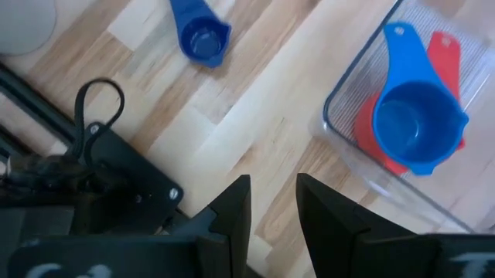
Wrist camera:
To line the hand up with the dark blue measuring cup at (203,33), how far left or right, and how far up or down?
a) right: 63 mm and up: 74 mm
b) left: 63 mm and up: 74 mm
c) right: 63 mm and down: 74 mm
d) left: 63 mm and down: 74 mm
Answer: b) left: 63 mm and up: 74 mm
How far away along the pointing direction is the dark blue measuring cup at (203,33) from the gripper fingertips?
a) 422 mm
b) 211 mm
Answer: b) 211 mm
